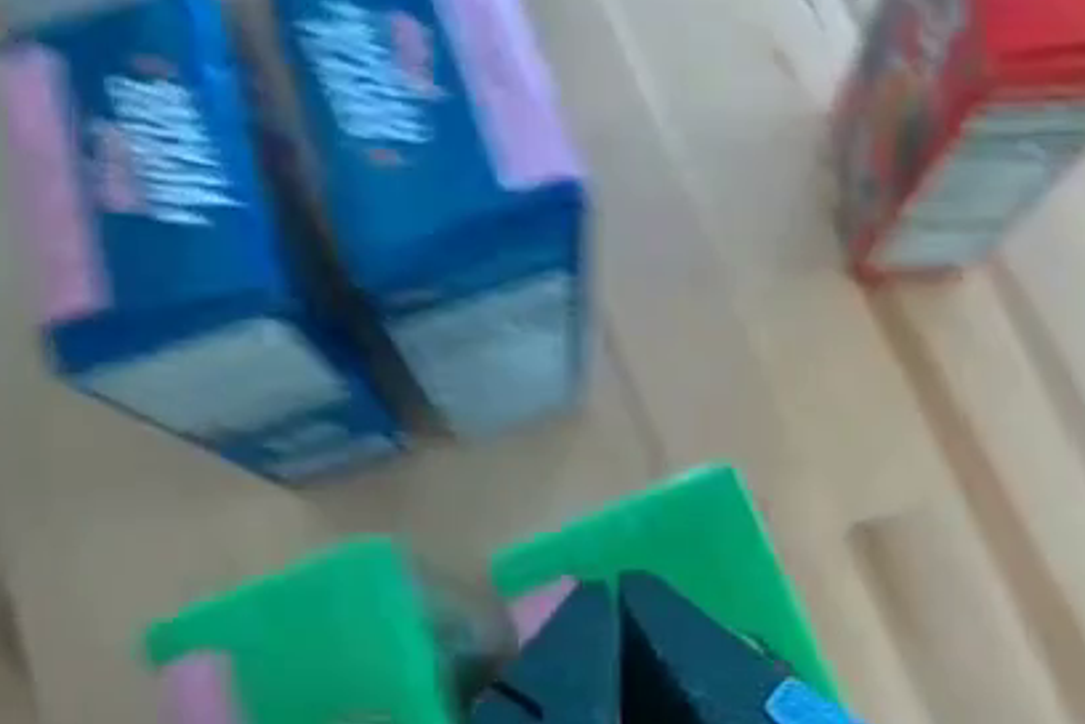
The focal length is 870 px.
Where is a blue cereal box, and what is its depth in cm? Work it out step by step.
Pixel: (190, 336)
Endpoints: (41, 313), (272, 216)
Size in the image = √((272 − 41)² + (313 − 216)²) = 251 px
Physical size ≈ 4.3 cm
Distance from the camera = focal length × physical size ÷ size in the image = 870 × 4.3 ÷ 251 = 14.9 cm
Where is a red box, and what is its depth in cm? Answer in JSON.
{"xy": [1006, 62], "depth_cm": 20.1}
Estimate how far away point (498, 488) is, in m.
0.262
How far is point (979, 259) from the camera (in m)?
0.303
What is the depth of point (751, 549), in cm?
13.6
